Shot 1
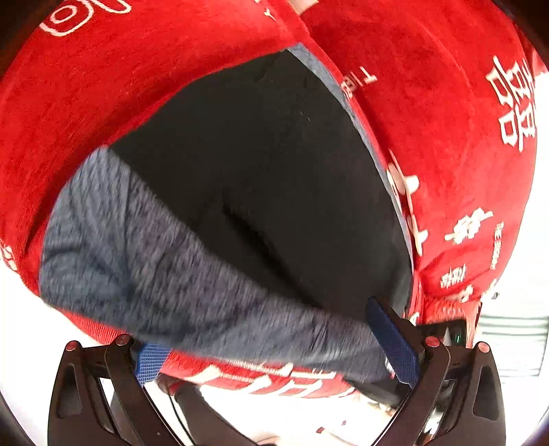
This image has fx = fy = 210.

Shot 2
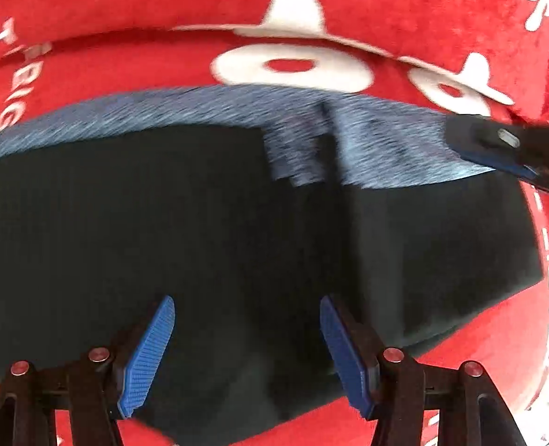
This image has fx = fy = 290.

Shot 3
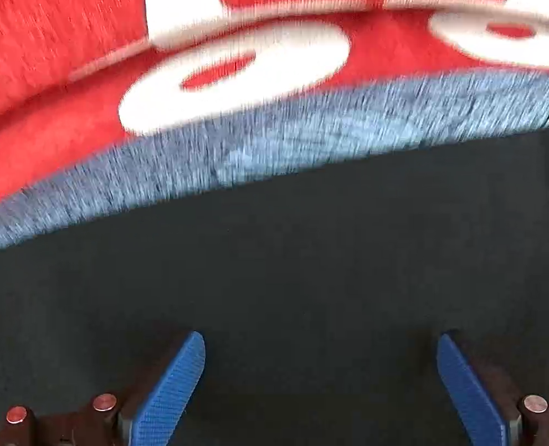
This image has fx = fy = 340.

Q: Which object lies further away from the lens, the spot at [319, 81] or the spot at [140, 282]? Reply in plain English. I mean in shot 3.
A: Checking the spot at [319, 81] against the spot at [140, 282], the farther from the camera turns out to be the spot at [319, 81].
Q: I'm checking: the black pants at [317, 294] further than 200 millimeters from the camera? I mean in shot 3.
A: no
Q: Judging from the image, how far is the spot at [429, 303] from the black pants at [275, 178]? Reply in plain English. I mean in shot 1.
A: From the spot at [429, 303] to the black pants at [275, 178] it is 1171 millimeters.
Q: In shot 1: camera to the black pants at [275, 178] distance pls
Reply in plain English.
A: From where the picture was taken, the black pants at [275, 178] is about 159 millimeters away.
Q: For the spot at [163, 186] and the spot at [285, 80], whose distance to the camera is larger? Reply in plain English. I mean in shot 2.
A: Of the pair the spot at [163, 186] and the spot at [285, 80], the one farther out is the spot at [285, 80].
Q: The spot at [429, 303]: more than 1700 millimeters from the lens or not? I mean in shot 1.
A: no
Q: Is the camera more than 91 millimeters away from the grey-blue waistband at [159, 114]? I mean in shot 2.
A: yes
